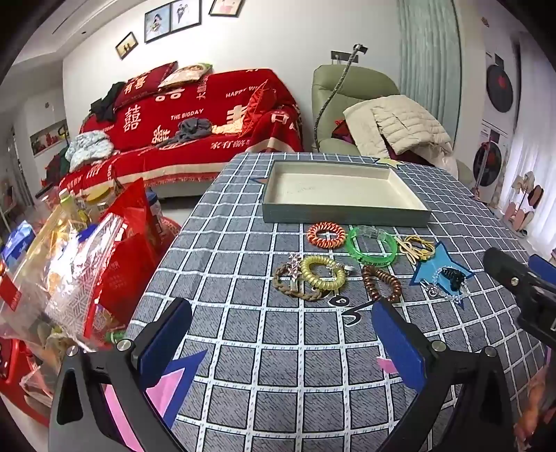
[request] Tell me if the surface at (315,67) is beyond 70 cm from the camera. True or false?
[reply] True
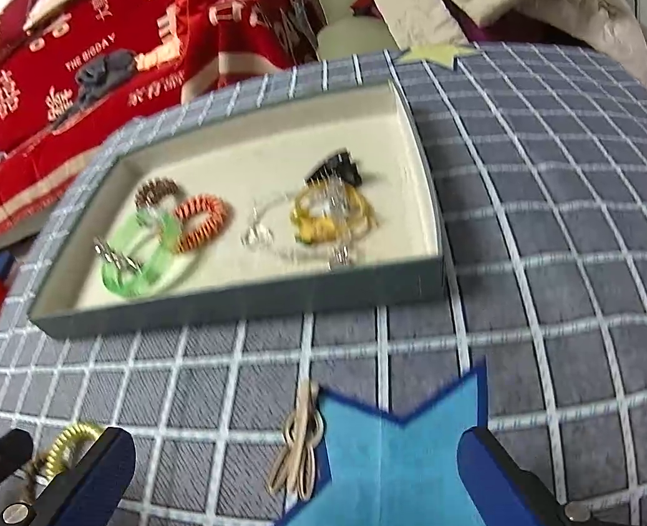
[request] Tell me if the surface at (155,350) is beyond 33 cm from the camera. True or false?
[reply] False
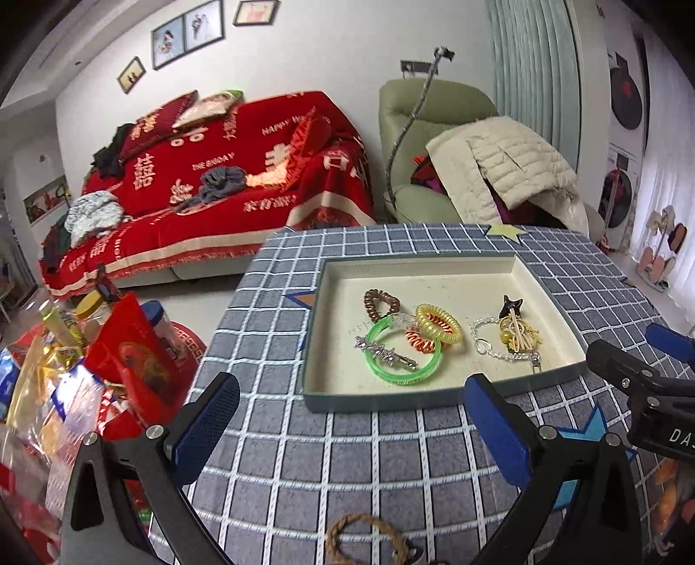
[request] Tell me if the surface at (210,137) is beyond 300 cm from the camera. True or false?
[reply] False
